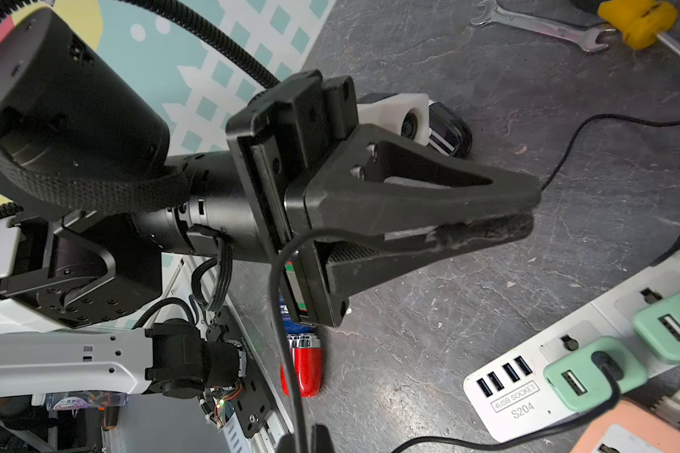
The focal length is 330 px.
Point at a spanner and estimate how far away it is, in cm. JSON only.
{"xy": [581, 35], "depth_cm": 27.4}
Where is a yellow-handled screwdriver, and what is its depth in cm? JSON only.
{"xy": [643, 17], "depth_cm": 23.3}
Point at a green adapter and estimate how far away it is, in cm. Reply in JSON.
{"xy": [574, 376], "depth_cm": 18.4}
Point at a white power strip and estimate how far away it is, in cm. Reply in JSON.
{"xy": [512, 396], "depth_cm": 23.9}
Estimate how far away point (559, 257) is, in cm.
26.0
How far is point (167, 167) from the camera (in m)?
0.16
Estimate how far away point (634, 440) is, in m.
0.19
